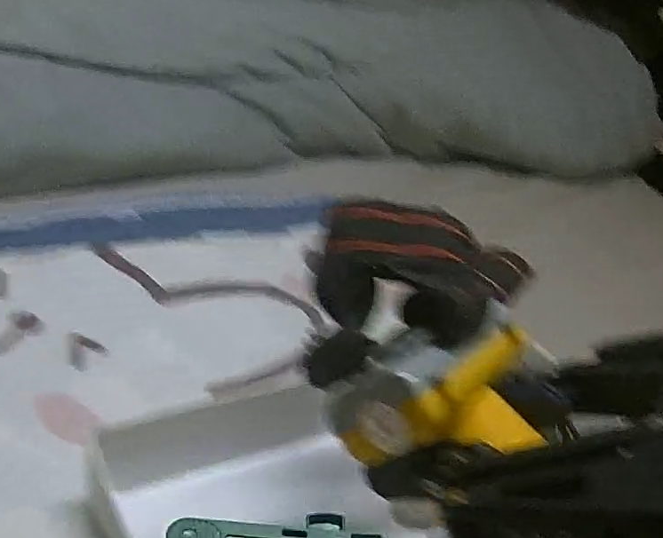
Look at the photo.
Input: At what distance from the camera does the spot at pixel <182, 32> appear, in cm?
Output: About 69.5 centimeters.
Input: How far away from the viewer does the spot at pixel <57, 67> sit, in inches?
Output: 23.9 inches, roughly.
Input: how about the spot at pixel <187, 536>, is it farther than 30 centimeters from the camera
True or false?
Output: false
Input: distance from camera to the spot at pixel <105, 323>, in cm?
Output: Depth: 41.2 centimeters.
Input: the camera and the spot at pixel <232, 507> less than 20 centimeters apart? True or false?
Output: false
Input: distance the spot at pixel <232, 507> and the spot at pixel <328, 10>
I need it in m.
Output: My estimate is 0.727 meters.
